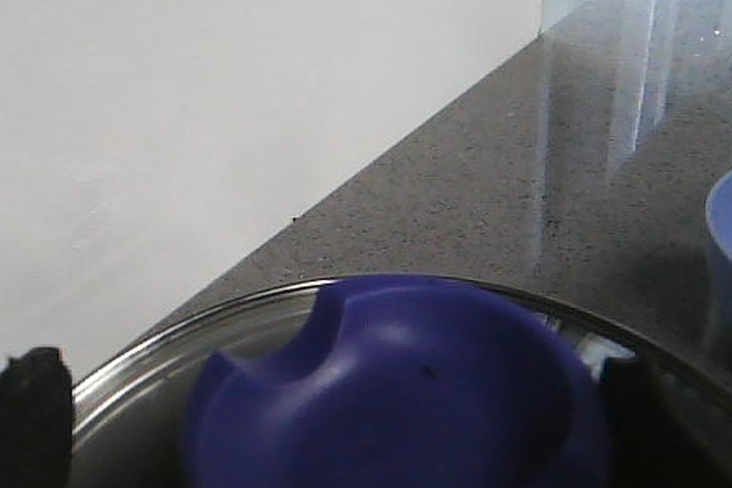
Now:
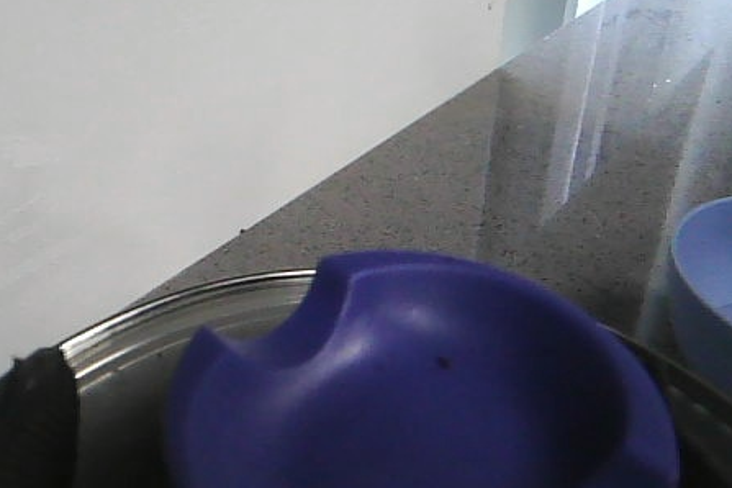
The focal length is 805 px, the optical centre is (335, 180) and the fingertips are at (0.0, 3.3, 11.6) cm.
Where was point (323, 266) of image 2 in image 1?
[324, 290]
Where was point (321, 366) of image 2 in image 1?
[322, 378]
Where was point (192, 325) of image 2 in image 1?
[229, 335]
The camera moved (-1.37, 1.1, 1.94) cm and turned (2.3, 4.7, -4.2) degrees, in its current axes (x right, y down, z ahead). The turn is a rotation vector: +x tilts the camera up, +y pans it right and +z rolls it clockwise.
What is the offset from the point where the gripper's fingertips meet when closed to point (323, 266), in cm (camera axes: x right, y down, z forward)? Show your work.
Match in image 1: (324, 290)
Lens distortion: small
Without the rotation = (324, 290) rotated by (-2.3, -4.7, 4.2) degrees = (248, 320)
Disparity in x = 248 - 323 = -75 px
Pixels from centre = 248 - 335 = -87 px
Depth = (focal length * move right - pixels from centre * move ahead) / disparity = (805 * (-1.37) - (-87) * 1.94) / (-75) = (-1102.85 - (-168.78)) / (-75) = -934.07 / (-75) = 12.5 cm
Right of the camera = (x - centre x) * depth / focal length = (323 - 335) * 12.5 / 805 = -0.2 cm
Down from the camera = (y - centre y) * depth / focal length = (266 - 180) * 12.5 / 805 = 1.3 cm
From the fingertips = (right, down, depth) - fingertips = (-0.2, 1.3, 12.5) - (0.0, 3.3, 11.6) = (-0.2, -2.0, 0.9) cm
Between the fingers? maybe
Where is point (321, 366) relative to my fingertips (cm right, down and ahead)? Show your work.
Match in image 1: (322, 378)
Lens distortion: small
Without the rotation = (322, 378) rotated by (-2.3, -4.7, 4.2) degrees = (239, 410)
Disparity in x = 239 - 321 = -82 px
Pixels from centre = 239 - 335 = -96 px
Depth = (focal length * move right - pixels from centre * move ahead) / disparity = (805 * (-1.37) - (-96) * 1.94) / (-82) = (-1102.85 - (-186.24)) / (-82) = -916.61 / (-82) = 11.2 cm
Right of the camera = (x - centre x) * depth / focal length = (321 - 335) * 11.2 / 805 = -0.2 cm
Down from the camera = (y - centre y) * depth / focal length = (366 - 180) * 11.2 / 805 = 2.6 cm
From the fingertips = (right, down, depth) - fingertips = (-0.2, 2.6, 11.2) - (0.0, 3.3, 11.6) = (-0.2, -0.7, -0.4) cm
Between the fingers? yes
